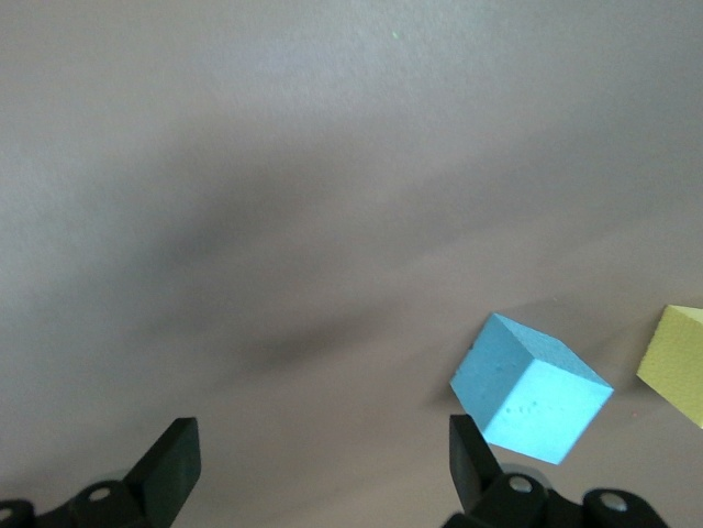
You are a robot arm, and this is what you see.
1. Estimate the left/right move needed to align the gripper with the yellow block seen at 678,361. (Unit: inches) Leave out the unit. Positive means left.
-9.0
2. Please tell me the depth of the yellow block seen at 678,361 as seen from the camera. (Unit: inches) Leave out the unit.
11.1
